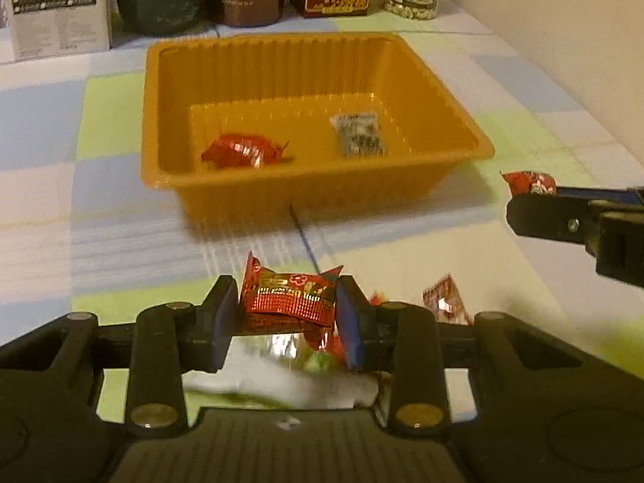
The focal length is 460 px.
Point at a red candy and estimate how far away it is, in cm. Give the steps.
Location: (233, 149)
Opposite edges: (203, 151), (284, 149)
Size in the image = √((284 − 203)² + (151 − 149)²) = 81 px
Actual size ≈ 6.9 cm
Distance = focal length × actual size / size in the image = 460 × 6.9 / 81 = 39.2 cm
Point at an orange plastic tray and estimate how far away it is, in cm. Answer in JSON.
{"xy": [281, 88], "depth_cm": 47.7}
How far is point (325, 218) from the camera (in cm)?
36.2
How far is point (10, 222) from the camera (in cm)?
32.0
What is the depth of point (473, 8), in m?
0.739
